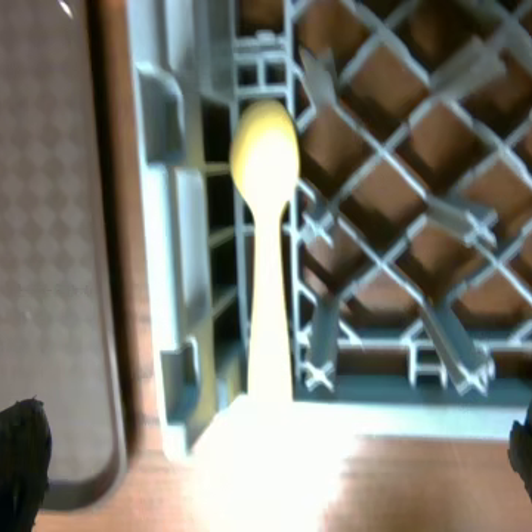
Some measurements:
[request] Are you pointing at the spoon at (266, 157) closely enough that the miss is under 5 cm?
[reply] Yep.
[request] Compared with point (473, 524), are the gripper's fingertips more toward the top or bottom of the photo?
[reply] Top.
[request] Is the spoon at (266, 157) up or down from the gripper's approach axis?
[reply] up
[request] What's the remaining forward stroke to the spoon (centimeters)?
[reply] 15.6
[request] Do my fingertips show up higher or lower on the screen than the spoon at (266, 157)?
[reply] Lower.
